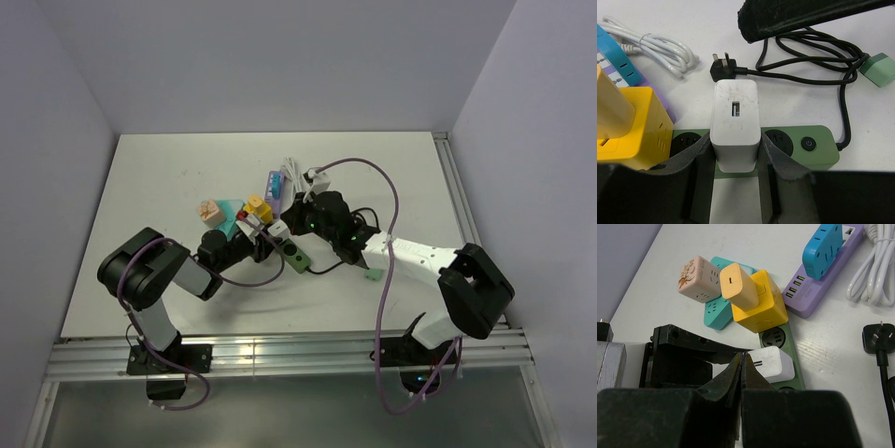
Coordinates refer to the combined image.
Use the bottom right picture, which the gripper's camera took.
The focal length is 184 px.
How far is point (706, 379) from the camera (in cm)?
23.6
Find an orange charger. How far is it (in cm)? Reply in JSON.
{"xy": [739, 287], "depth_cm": 19.6}
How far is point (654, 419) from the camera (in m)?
0.031
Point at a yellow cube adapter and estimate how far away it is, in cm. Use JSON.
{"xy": [767, 303], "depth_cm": 22.4}
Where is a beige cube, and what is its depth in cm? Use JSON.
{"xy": [697, 277], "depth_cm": 29.0}
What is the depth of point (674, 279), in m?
0.475
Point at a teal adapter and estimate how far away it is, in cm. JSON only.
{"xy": [717, 315], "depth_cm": 32.8}
